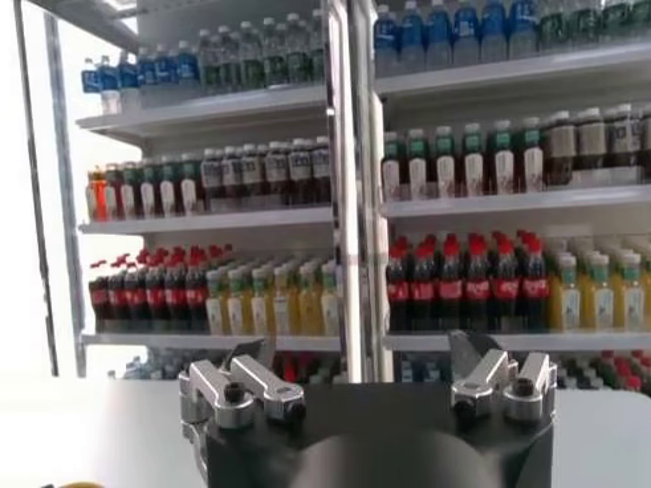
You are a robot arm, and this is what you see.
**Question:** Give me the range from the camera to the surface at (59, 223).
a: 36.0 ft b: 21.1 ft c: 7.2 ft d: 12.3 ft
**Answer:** c

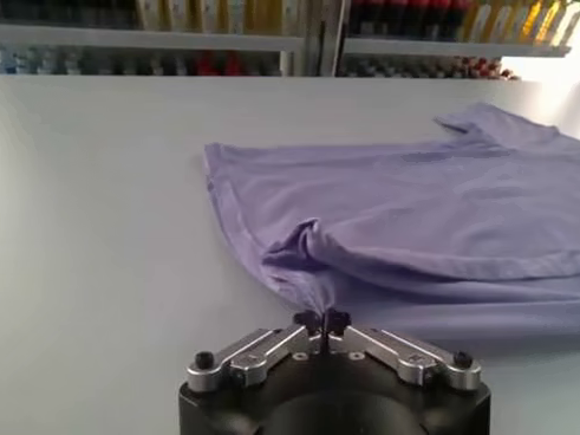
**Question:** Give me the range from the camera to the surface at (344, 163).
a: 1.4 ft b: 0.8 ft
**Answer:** a

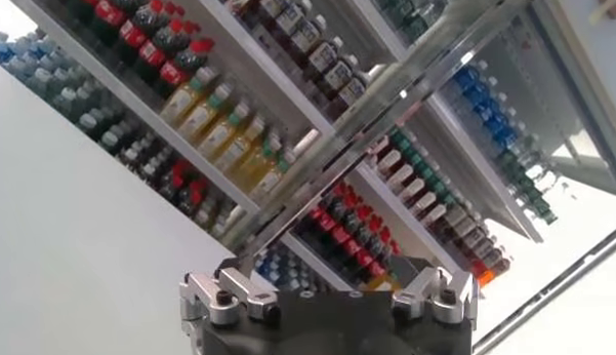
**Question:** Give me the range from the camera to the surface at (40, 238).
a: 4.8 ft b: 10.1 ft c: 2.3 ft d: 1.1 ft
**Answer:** d

